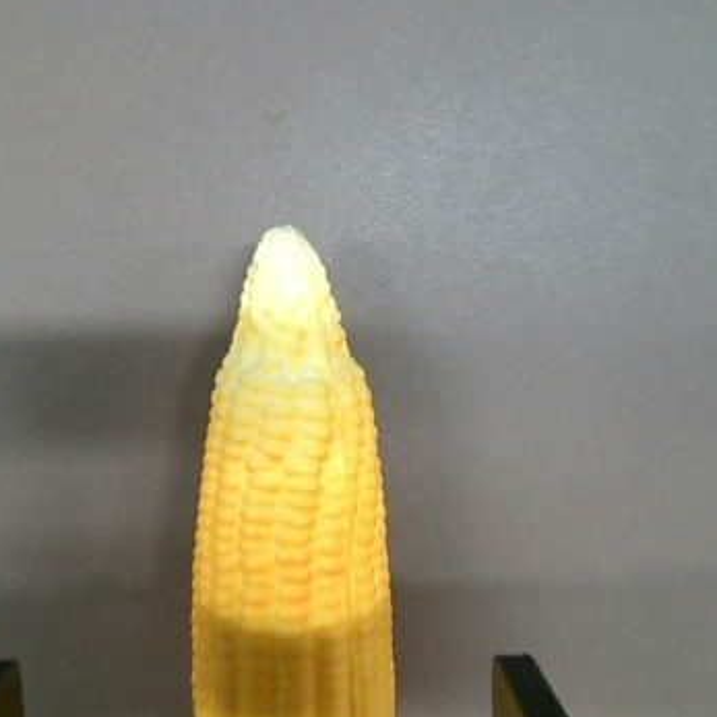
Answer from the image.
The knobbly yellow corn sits 21 mm from the gripper's fingertips.
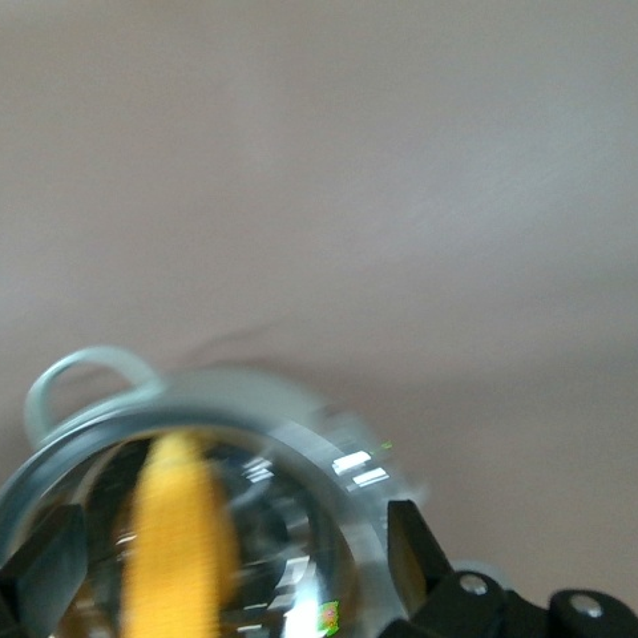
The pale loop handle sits 255 mm from the gripper's fingertips.
